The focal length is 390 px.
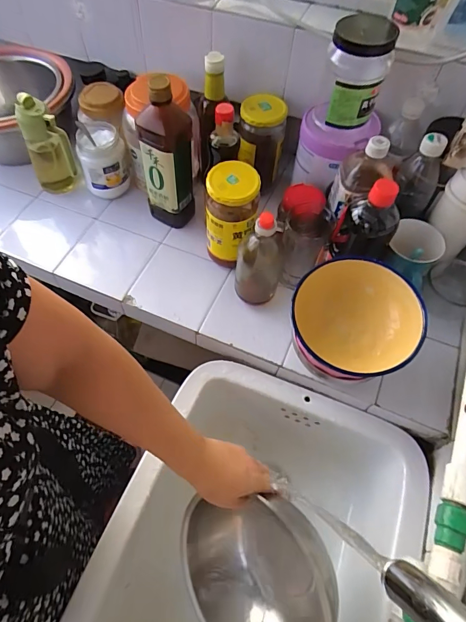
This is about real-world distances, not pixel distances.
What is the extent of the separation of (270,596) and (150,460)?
0.244 meters

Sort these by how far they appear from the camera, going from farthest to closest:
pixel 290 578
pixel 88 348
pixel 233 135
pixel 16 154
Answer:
pixel 16 154, pixel 233 135, pixel 290 578, pixel 88 348

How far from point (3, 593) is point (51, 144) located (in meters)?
0.717

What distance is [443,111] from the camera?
0.661m

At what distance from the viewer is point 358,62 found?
0.568 meters

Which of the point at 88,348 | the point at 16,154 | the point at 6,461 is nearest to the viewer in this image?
the point at 6,461

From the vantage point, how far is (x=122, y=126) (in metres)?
0.752

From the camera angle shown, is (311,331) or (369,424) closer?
(311,331)

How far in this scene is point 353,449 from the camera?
0.748 metres

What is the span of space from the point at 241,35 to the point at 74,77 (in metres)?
0.420

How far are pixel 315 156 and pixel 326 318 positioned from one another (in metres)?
0.283

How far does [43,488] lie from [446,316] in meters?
0.657

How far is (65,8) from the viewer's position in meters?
0.777

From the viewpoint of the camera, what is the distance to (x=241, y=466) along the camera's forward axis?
464 millimetres

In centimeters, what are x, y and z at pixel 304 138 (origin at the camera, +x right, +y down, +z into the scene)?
(11.9, -29.4, 69.0)

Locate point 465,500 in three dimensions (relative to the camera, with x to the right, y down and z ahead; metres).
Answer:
(0.250, 0.206, 0.448)

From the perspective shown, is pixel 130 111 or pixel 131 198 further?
pixel 131 198

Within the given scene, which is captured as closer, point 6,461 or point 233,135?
point 6,461

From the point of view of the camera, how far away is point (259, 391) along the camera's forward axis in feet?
2.162

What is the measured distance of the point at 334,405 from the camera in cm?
65.2

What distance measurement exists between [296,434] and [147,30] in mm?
833

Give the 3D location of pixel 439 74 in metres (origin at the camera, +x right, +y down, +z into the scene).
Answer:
(0.307, -0.356, 0.623)

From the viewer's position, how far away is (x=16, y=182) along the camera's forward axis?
2.688 ft
